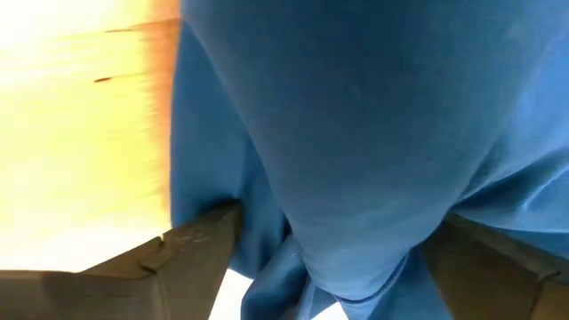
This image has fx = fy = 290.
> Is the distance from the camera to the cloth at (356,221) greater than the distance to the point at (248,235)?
No.
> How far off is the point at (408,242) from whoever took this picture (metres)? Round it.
0.09
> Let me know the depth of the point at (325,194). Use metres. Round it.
0.07
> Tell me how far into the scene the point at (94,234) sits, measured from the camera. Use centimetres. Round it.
8
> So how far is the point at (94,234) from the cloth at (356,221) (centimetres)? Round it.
7
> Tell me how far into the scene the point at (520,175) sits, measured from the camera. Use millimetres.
96
